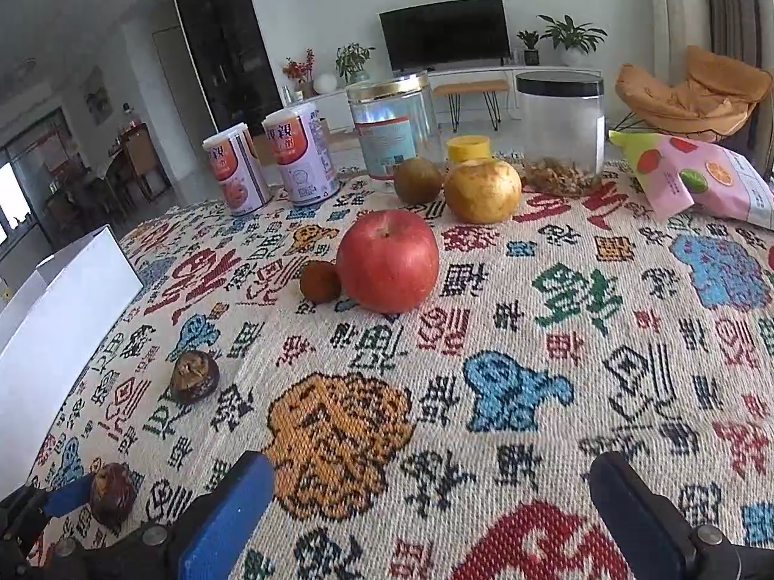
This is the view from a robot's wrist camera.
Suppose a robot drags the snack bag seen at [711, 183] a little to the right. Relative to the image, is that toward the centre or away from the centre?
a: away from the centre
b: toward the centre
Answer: a
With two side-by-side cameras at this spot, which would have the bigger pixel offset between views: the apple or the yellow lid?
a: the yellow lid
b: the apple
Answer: b
